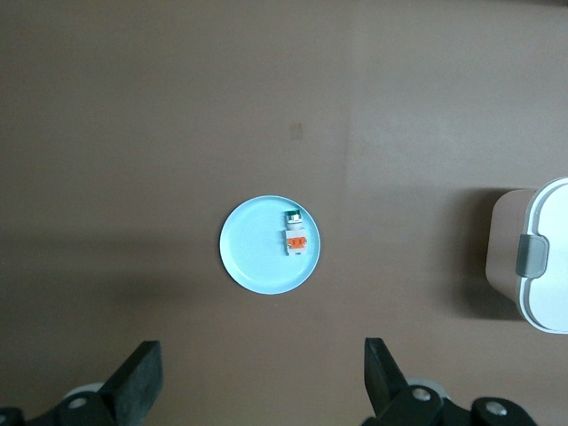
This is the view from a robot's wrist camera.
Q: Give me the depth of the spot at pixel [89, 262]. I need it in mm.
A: 647
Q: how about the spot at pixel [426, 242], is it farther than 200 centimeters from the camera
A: nope
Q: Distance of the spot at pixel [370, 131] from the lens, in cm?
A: 63.2
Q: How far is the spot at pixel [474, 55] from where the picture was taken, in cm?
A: 62.2
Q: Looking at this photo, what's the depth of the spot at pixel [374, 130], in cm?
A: 63.2
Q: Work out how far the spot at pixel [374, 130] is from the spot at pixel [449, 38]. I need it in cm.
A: 21.2
